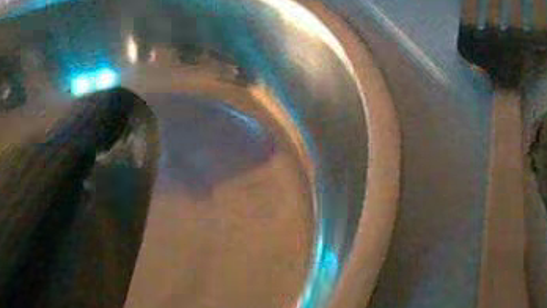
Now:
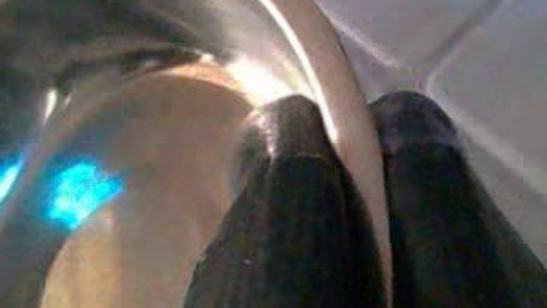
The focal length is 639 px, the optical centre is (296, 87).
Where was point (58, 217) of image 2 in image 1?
out of view
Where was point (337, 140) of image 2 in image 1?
moved
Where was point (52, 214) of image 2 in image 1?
out of view
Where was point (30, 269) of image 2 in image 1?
out of view
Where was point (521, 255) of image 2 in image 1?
on the gripper
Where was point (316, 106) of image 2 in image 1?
moved
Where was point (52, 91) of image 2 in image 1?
out of view
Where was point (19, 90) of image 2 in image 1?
out of view
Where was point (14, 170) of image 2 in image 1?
out of view
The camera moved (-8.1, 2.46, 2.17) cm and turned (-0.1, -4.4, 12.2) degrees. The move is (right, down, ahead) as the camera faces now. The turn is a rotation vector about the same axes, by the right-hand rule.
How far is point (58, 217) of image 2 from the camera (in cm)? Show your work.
Same point in image 1: out of view, so can't triangulate
Estimated depth ≈ 16.5 cm
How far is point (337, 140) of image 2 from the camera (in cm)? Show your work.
Same point in image 1: it moved, so can't triangulate
Estimated depth ≈ 7.8 cm
